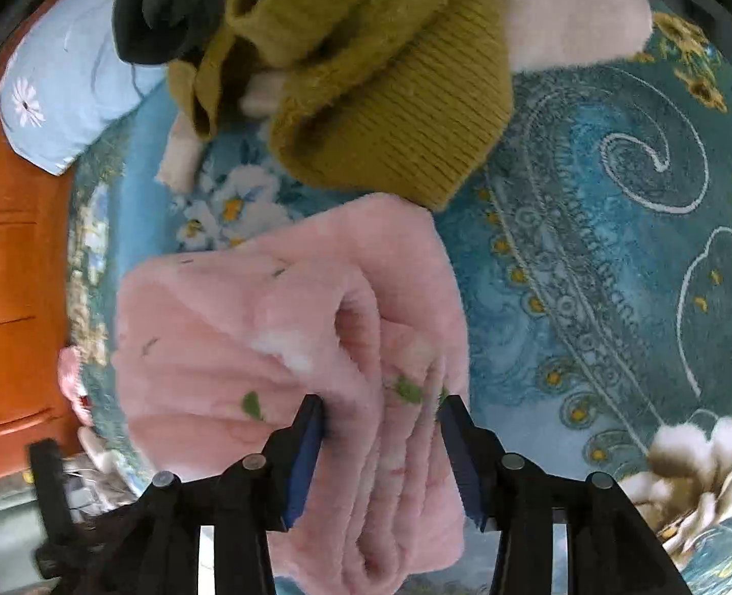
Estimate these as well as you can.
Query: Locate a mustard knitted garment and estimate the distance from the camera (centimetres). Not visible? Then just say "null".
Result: x=381, y=100, 11.3 centimetres
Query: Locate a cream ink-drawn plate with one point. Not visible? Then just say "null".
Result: null
